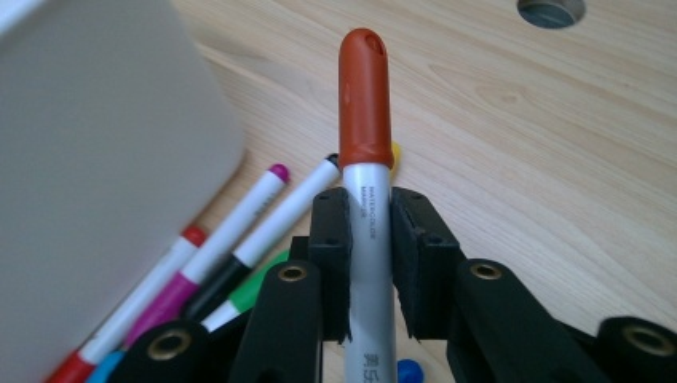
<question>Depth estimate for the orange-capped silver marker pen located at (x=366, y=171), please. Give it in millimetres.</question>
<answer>96 millimetres.</answer>
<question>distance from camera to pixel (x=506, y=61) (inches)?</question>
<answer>10.0 inches.</answer>
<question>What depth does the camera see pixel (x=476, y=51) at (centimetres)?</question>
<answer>26.0 centimetres.</answer>
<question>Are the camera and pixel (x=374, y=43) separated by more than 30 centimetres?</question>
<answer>No.</answer>
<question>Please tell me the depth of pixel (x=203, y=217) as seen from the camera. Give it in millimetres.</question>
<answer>229 millimetres.</answer>
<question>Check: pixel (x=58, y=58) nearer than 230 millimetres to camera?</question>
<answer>Yes.</answer>
